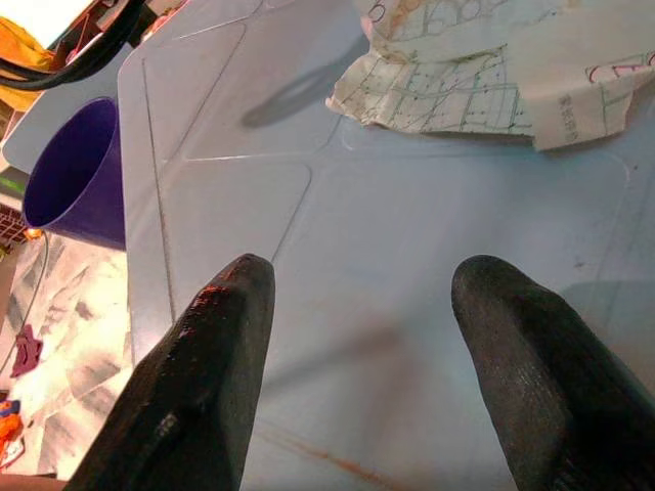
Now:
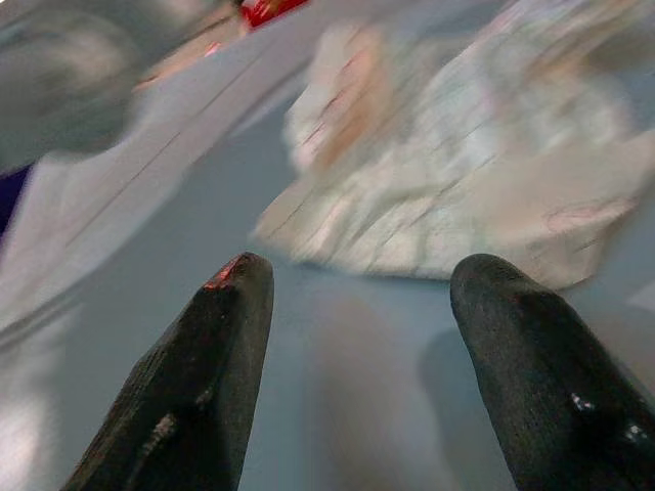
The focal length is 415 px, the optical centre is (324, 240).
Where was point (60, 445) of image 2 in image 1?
hidden
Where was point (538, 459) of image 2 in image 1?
on the gripper
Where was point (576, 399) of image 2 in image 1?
on the gripper
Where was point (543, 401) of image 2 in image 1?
on the gripper
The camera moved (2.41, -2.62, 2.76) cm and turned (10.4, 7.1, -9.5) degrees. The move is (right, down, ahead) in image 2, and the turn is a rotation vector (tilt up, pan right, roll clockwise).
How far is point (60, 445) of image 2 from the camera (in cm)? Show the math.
Same point in image 1: hidden, so can't triangulate
Estimated depth ≈ 13.1 cm
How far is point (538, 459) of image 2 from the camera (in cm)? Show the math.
Same point in image 1: it moves with the camera, so can't triangulate
Estimated depth ≈ 6.4 cm
